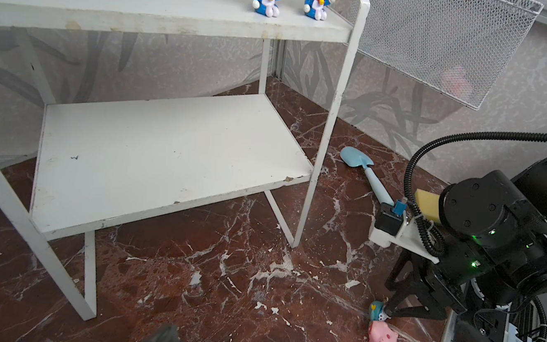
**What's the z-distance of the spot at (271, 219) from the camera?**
0.518 meters.

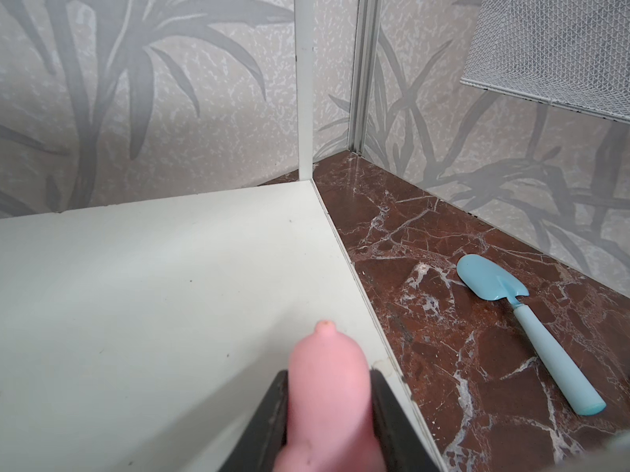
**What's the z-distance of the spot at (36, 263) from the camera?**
0.160 meters.

